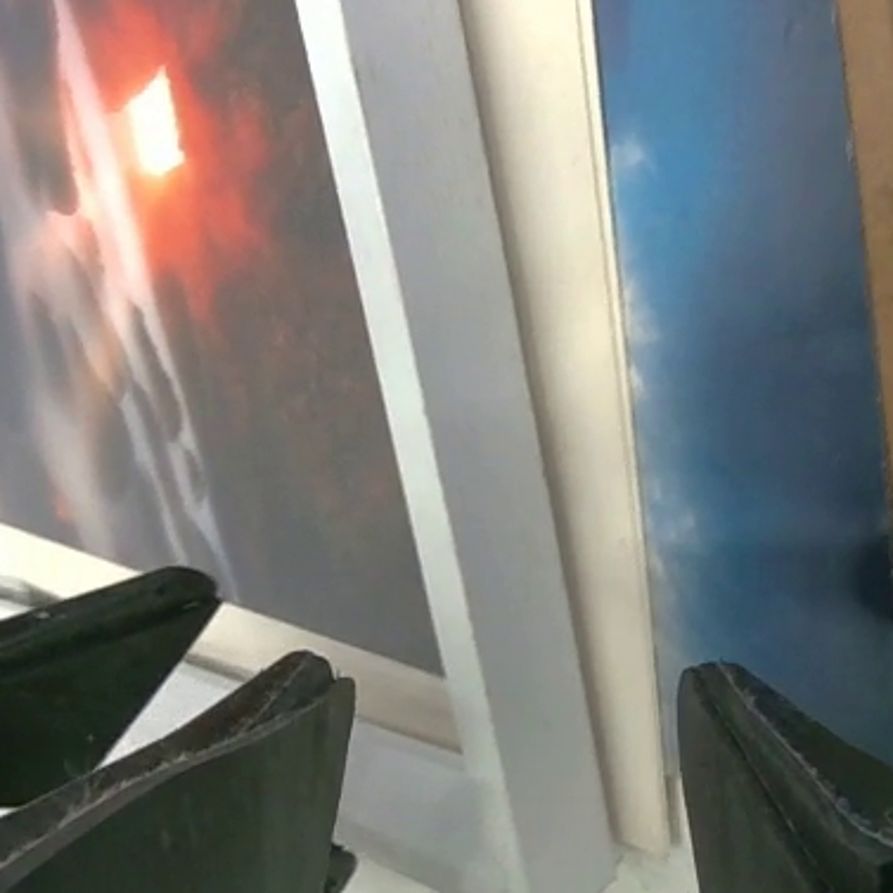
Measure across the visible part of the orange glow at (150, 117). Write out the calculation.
Physical size ~ 2.0 cm
Edge pixels: (143, 88), (164, 173)
Size in pixels = sqrt((164 - 143)**2 + (173 - 88)**2) = 88 px
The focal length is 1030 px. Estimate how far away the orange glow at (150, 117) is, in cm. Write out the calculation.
Depth = focal length * physical size / size in pixels = 1030 * 2.0 / 88 = 23.4 cm
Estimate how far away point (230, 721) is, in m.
0.11
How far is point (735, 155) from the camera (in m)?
0.15
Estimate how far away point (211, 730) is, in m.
0.11
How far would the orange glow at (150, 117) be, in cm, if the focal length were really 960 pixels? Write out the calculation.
Depth = focal length * physical size / size in pixels = 960 * 2.0 / 88 = 21.8 cm
